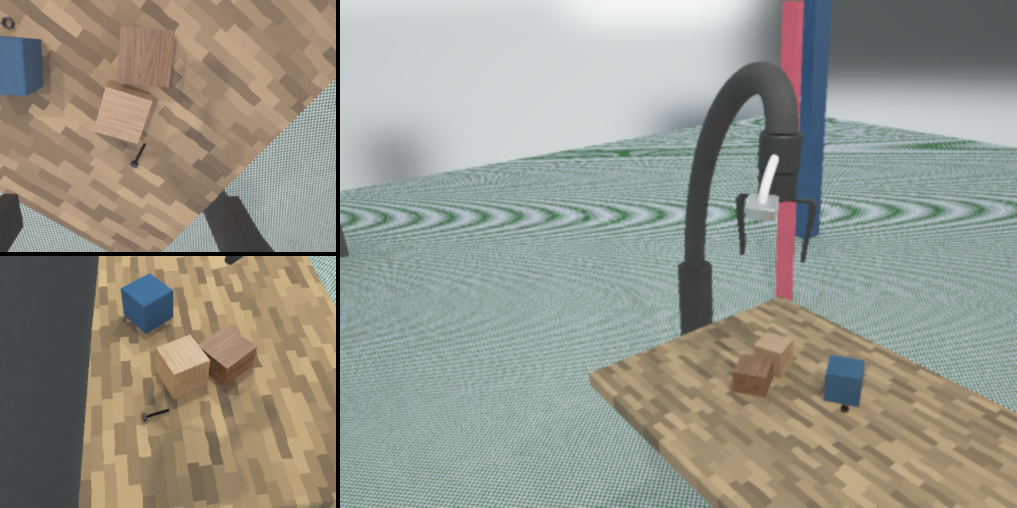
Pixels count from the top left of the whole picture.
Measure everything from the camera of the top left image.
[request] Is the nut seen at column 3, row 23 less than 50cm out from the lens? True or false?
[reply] true
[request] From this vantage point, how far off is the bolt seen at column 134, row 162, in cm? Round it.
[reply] 37cm
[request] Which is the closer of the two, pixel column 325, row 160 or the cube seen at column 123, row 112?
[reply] the cube seen at column 123, row 112
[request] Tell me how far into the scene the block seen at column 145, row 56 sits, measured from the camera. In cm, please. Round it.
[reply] 29cm
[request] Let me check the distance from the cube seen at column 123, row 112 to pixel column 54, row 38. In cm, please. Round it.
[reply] 13cm
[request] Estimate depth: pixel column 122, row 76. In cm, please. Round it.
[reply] 29cm
